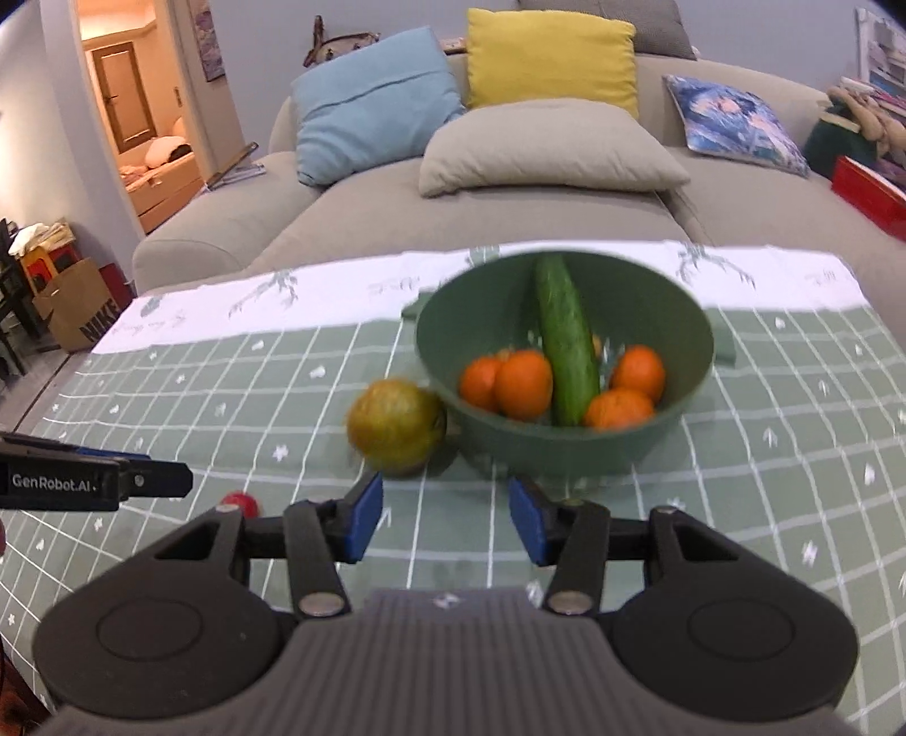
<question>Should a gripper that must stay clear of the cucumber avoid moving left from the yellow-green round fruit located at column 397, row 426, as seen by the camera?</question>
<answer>no</answer>
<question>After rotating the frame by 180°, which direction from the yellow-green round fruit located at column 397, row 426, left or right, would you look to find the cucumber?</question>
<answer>left</answer>
